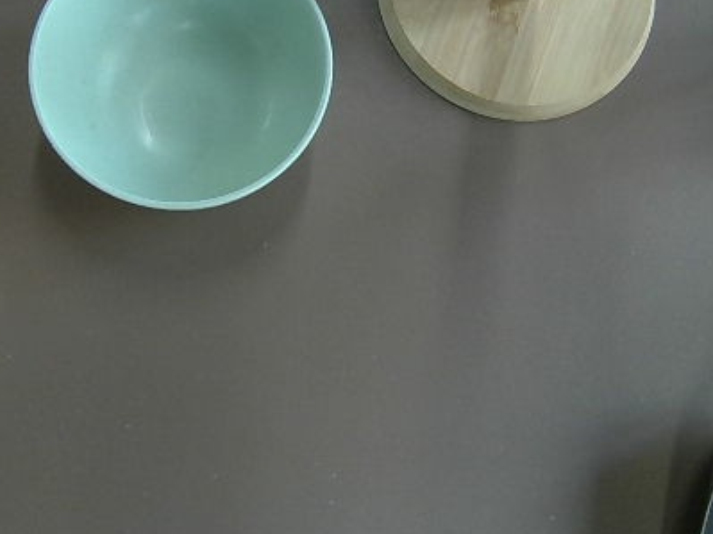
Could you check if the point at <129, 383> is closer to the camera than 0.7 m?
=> Yes
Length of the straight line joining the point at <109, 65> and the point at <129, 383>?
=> 0.154 m
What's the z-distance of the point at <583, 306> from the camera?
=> 0.420 m
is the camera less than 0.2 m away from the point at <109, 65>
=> No
